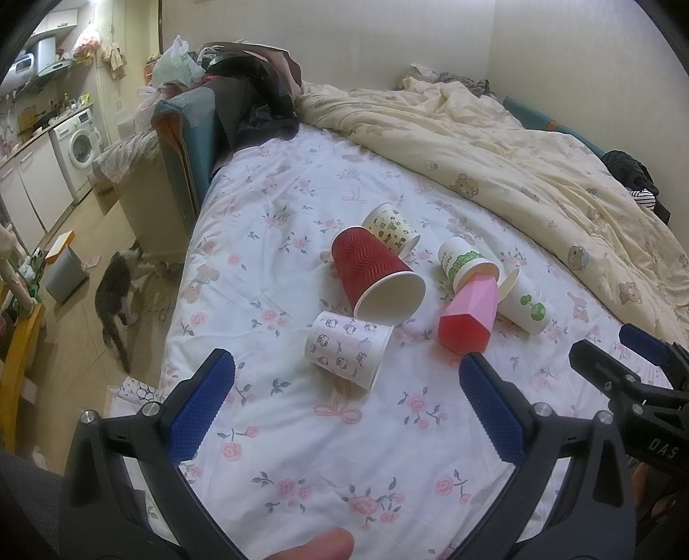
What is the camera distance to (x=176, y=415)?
0.062 m

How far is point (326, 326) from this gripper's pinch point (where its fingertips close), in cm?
11.3

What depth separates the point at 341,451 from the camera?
0.676ft

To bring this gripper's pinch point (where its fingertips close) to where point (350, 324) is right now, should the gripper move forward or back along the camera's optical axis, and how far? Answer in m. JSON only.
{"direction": "forward", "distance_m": 0.113}

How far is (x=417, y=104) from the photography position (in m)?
1.007

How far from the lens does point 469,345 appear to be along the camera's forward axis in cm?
27.7

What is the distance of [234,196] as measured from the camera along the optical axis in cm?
44.4

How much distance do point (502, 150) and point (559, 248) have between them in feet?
1.571

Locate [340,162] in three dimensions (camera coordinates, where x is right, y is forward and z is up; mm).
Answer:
(-14, 599, 275)

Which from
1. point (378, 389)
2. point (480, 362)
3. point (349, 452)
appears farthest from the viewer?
point (378, 389)

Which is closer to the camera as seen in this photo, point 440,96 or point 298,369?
point 298,369

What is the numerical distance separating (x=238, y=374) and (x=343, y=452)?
132 millimetres

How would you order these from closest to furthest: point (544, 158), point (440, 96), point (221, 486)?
point (221, 486) < point (544, 158) < point (440, 96)

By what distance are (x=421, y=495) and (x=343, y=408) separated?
121 millimetres

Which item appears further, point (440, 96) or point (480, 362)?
point (440, 96)

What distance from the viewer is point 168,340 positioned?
0.835 feet

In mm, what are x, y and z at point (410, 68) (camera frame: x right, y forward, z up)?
(383, 1185, 1237)

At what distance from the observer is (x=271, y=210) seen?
445 mm

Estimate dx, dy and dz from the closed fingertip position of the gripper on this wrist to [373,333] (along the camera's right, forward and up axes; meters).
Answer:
(0.024, 0.102, -0.016)

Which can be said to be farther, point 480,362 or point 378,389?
point 378,389

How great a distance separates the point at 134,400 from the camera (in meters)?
0.440

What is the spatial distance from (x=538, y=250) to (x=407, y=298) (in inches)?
13.54

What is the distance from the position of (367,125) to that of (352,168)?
0.197m

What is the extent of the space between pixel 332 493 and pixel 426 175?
622 millimetres

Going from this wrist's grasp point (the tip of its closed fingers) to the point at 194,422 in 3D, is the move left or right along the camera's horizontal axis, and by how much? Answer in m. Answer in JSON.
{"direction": "left", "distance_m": 0.051}

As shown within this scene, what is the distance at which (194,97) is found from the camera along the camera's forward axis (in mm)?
365

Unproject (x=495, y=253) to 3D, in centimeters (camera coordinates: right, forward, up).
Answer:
(26.8, 42.3, 4.1)
